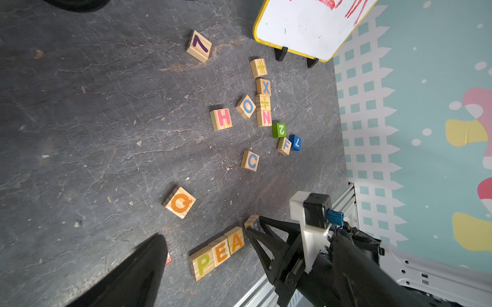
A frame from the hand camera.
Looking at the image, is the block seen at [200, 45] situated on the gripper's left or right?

Left.

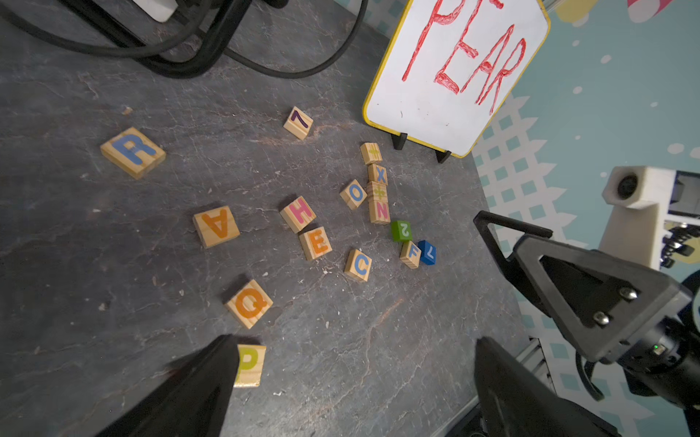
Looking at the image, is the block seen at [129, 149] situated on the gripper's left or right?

Left.

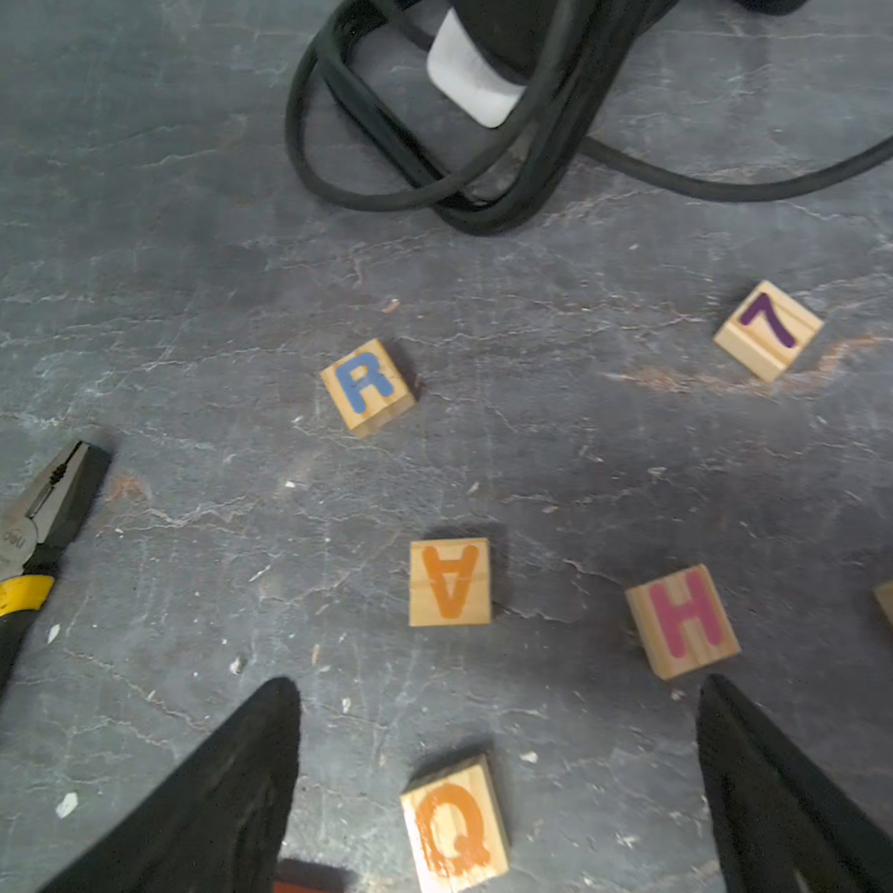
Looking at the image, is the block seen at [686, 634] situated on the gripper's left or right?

Right.

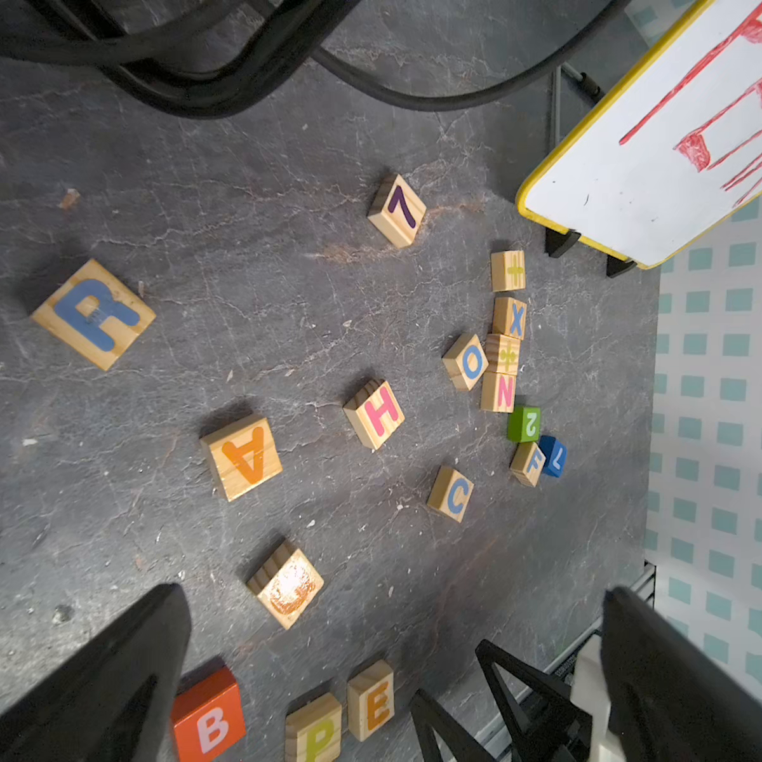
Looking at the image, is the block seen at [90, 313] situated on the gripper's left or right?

Left.

